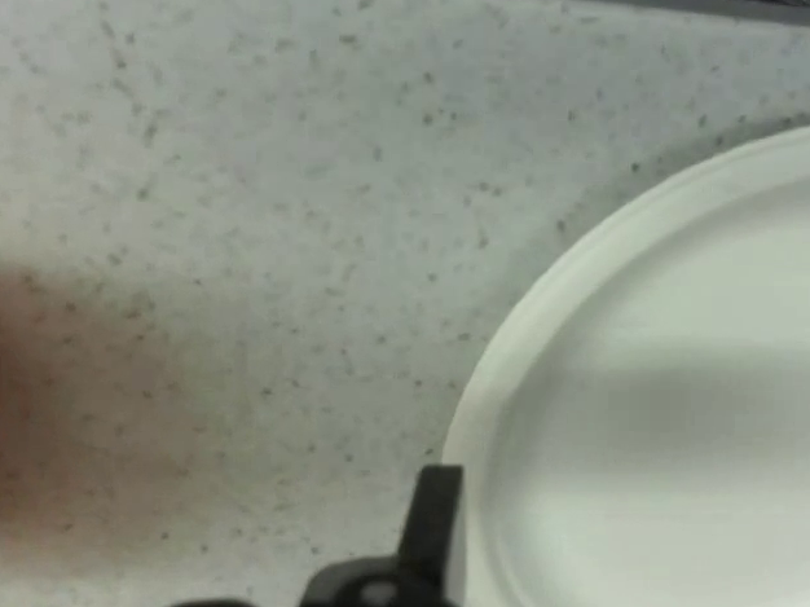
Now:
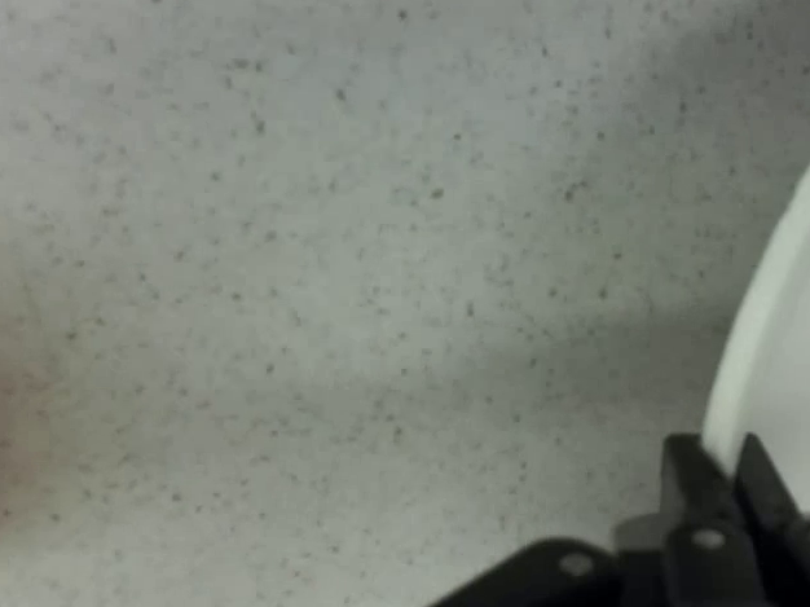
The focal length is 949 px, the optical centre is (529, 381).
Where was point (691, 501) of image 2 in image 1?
on the gripper
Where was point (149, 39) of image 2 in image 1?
[410, 153]
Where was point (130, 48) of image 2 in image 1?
[392, 158]
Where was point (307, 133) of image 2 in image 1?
[522, 254]
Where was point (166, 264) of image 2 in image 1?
[367, 345]
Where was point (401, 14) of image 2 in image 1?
[633, 167]
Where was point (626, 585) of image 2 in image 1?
on the gripper
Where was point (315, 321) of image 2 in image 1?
[481, 417]
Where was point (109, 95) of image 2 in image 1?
[362, 194]
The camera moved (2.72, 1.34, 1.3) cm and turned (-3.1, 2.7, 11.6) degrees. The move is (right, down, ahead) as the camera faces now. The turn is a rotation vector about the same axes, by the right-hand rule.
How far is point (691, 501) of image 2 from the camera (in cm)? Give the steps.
Match in image 1: it moves with the camera, so can't triangulate
Depth by eye: about 14.1 cm
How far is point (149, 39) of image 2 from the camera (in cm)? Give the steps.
Match in image 1: (410, 153)
Lens distortion: small
Corrected for the turn = (410, 153) rotated by (3.1, -2.7, -11.6) degrees = (313, 130)
Shift in x = 313 - 149 = 164 px
Pixels from centre = 313 - 529 = -216 px
Depth = (focal length * move right - pixels from centre * move ahead) / shift = (949 * 2.72 - (-216) * 1.3) / 164 = (2581.28 - (-280.8)) / 164 = 2862.08 / 164 = 17.5 cm
